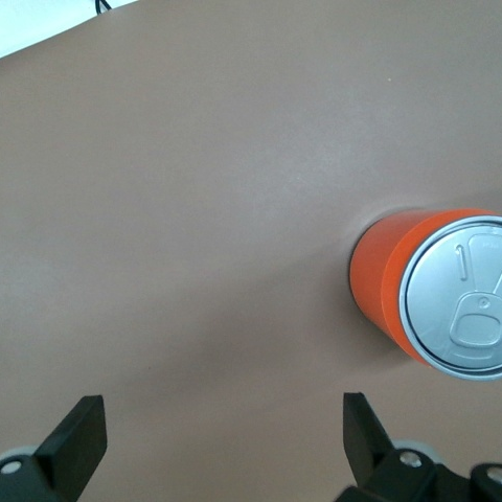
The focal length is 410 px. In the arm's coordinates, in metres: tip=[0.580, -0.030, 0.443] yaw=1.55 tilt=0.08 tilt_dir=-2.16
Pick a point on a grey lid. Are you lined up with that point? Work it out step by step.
Grey lid: pixel (483, 295)
Going straight down, the gripper lands at: (262, 270)
Gap right in the picture ≈ 0.223 m
Gap up in the picture ≈ -0.002 m
Picture right, in the arm's axes = (cos(yaw), sin(yaw)) = (cos(1.55), sin(1.55)) = (0.021, 1.000)
Picture up, in the arm's axes = (-sin(yaw), cos(yaw)) = (-1.000, 0.021)
Move = gap right × picture right + gap up × picture up = 0.223 × (0.021, 1.000) + (-0.002) × (-1.000, 0.021) = (0.007, 0.223) m
Target = tip + move = (0.580, -0.030) + (0.007, 0.223) = (0.587, 0.193) m
Length of the move = √(0.007² + 0.223²) = 0.223 m
Lined up (within 0.02 m)? 0.223 ≥ 0.02, so no
